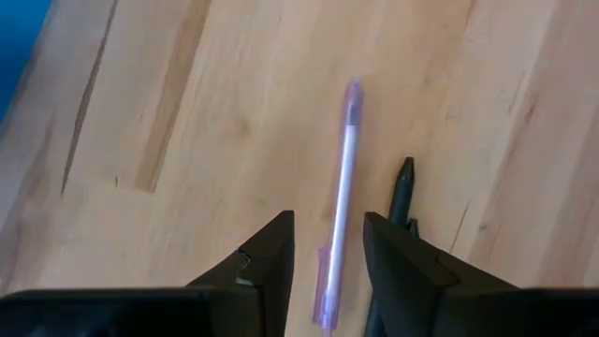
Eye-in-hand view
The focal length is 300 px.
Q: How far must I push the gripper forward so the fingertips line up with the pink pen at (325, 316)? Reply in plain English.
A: The forward offset of the pink pen at (325, 316) from the gripper's fingertips along the tool axis is 3.8 cm.
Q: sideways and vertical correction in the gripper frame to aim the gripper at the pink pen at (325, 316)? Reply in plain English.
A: The sideways and vertical offset from the gripper's axis to the pink pen at (325, 316) is 0.3 cm to the right and 8.2 cm down.
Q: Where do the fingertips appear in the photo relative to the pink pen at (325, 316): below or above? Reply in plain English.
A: In the photo, the fingertips are above the pink pen at (325, 316).
